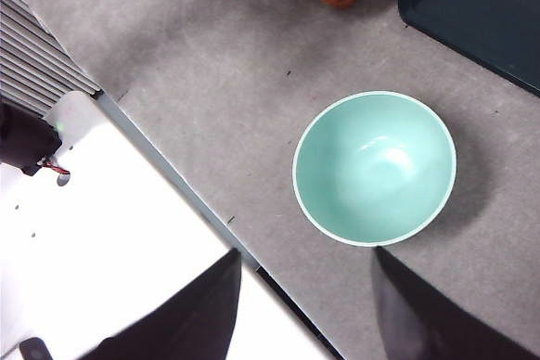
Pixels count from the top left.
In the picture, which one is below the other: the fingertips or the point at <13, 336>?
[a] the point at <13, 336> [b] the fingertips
[a]
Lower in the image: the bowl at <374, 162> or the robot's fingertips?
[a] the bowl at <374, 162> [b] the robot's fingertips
[b]
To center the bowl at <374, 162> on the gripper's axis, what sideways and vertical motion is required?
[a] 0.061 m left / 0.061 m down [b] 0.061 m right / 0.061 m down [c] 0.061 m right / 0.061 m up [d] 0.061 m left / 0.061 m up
[b]
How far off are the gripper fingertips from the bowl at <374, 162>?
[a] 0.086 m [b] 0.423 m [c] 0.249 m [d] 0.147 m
[c]
